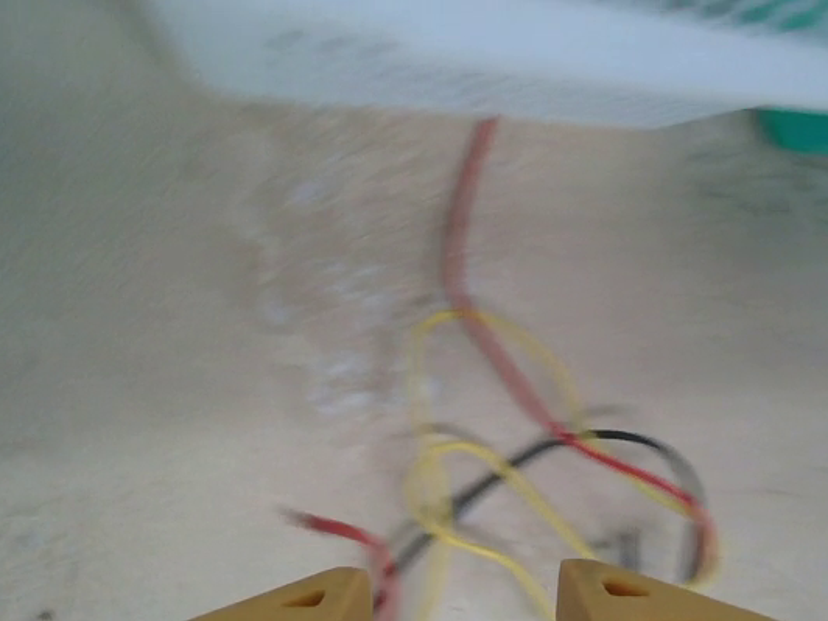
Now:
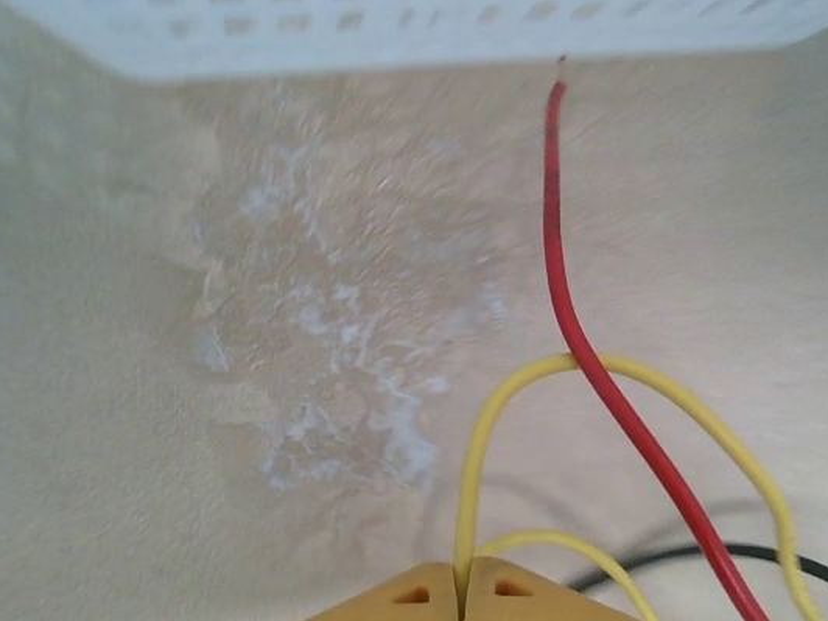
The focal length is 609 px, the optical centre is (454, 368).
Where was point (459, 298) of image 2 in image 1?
[445, 279]
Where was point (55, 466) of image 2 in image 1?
[151, 396]
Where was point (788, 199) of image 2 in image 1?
[642, 227]
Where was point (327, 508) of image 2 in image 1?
[360, 427]
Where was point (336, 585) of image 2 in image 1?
[368, 482]
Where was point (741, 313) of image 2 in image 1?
[615, 300]
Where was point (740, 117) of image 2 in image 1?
[616, 168]
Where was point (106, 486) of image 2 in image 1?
[194, 412]
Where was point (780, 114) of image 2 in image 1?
[638, 168]
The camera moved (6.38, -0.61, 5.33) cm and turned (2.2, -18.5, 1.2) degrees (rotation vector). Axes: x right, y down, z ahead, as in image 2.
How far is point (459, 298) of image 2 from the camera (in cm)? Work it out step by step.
Match in image 1: (445, 279)
Lens distortion: small
Corrected for the turn = (445, 279) rotated by (-2.2, 18.5, -1.2) degrees = (646, 297)
Parallax in x = 646 − 459 = 187 px
Pixels from centre = 646 − 454 = 192 px
Depth = (focal length × move right − pixels from centre × move ahead) ÷ parallax = (609 × 6.38 − 192 × 5.33) ÷ 187 = (3885.42 − 1023.36) ÷ 187 = 2862.06 ÷ 187 = 15.3 cm
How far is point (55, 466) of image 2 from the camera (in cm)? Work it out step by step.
Match in image 1: (151, 396)
Lens distortion: small
Corrected for the turn = (151, 396) rotated by (-2.2, 18.5, -1.2) degrees = (369, 420)
Parallax in x = 369 − 55 = 314 px
Pixels from centre = 369 − 454 = -85 px
Depth = (focal length × move right − pixels from centre × move ahead) ÷ parallax = (609 × 6.38 − (-85) × 5.33) ÷ 314 = (3885.42 − (-453.05)) ÷ 314 = 4338.47 ÷ 314 = 13.8 cm
